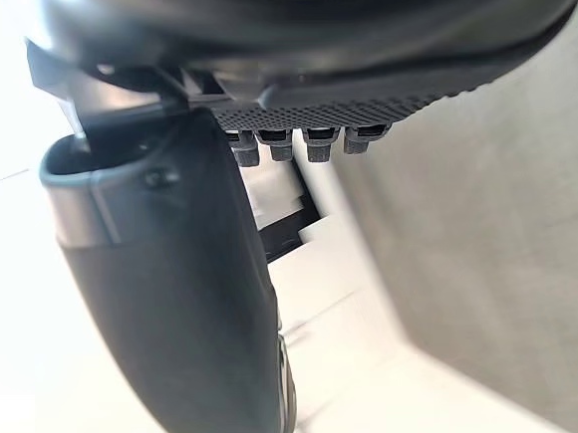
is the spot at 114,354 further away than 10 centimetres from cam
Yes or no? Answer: No
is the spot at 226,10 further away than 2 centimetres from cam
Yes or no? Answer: Yes
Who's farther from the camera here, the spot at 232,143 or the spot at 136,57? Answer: The spot at 232,143
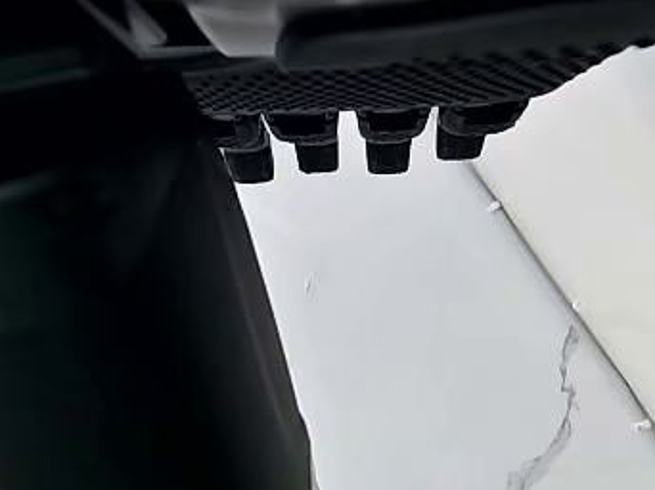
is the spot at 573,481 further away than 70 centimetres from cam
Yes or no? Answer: No
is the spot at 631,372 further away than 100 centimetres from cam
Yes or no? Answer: No
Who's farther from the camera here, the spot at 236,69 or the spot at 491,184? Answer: The spot at 491,184
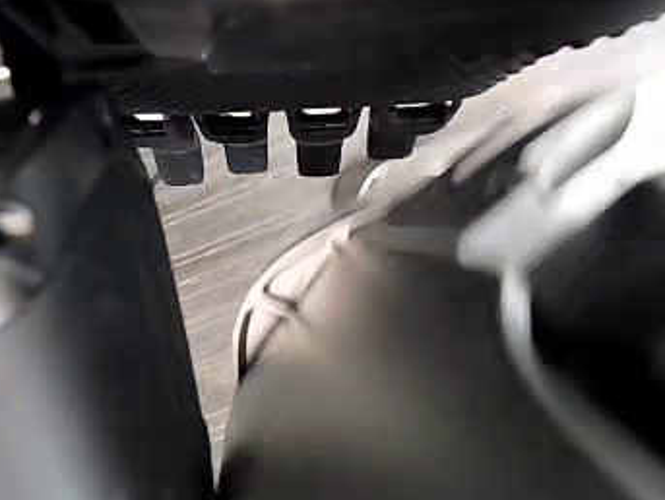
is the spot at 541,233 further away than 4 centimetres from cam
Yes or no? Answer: Yes
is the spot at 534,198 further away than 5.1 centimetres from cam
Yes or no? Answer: Yes
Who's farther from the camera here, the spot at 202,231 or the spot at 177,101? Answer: The spot at 202,231
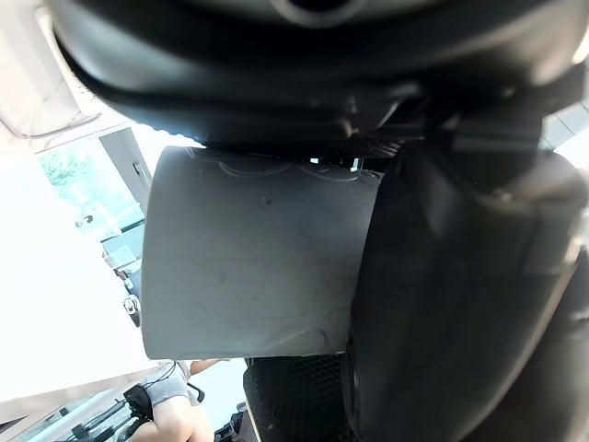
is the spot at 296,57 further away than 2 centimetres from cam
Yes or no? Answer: Yes
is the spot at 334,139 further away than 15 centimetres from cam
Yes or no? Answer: No
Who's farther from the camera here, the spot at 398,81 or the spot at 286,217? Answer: The spot at 286,217
